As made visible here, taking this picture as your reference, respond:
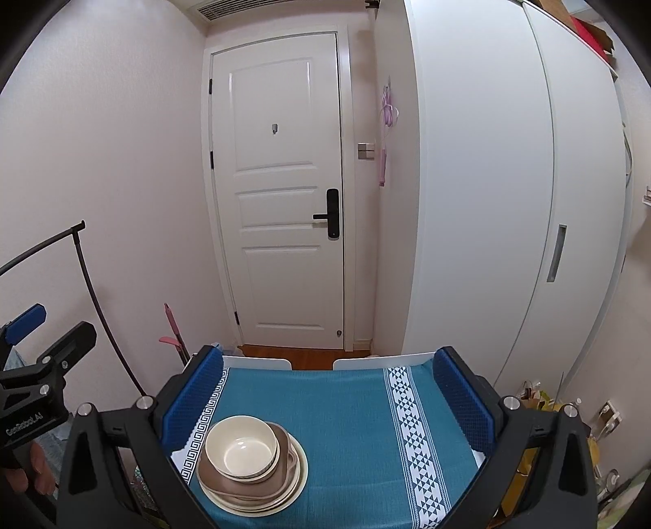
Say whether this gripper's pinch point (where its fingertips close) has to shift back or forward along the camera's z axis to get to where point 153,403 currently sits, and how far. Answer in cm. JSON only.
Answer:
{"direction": "back", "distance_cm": 6.3}

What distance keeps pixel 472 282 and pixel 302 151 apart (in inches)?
41.96

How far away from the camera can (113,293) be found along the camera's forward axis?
670 millimetres

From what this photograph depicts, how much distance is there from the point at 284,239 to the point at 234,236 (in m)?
0.322

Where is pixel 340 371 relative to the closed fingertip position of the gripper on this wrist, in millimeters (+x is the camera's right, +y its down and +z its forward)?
(36, 197, 446)

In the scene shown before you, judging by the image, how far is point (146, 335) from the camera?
0.840 m

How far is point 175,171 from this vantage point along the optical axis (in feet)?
3.365

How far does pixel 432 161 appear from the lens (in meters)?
0.528

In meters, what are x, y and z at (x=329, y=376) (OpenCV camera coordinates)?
(0.010, 0.241, 0.567)

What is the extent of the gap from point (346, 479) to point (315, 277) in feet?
4.192

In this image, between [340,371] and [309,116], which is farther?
[309,116]

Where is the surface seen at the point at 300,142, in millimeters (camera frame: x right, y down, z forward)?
(-134, -713, 1227)

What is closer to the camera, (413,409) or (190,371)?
(190,371)

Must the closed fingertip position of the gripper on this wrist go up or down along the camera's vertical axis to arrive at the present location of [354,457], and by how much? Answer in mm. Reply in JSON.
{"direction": "down", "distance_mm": 299}

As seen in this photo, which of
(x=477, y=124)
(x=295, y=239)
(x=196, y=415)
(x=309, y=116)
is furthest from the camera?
(x=295, y=239)

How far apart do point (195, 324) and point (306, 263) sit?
29.52 inches

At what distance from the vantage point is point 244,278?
1.602 m

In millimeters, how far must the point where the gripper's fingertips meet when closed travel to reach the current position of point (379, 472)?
390

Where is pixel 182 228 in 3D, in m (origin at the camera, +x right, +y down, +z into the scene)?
(-0.735, -0.238, 1.146)

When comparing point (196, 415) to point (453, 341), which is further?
point (453, 341)

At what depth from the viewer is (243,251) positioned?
1.523m

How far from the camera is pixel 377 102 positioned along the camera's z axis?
103.8 cm

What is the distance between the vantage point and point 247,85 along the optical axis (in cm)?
108.2

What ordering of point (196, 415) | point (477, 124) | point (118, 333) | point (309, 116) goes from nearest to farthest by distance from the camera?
point (196, 415) < point (477, 124) < point (118, 333) < point (309, 116)

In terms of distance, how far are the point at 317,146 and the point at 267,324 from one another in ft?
4.010

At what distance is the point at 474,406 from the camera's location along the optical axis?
2.87 inches

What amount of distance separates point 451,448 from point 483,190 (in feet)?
1.992
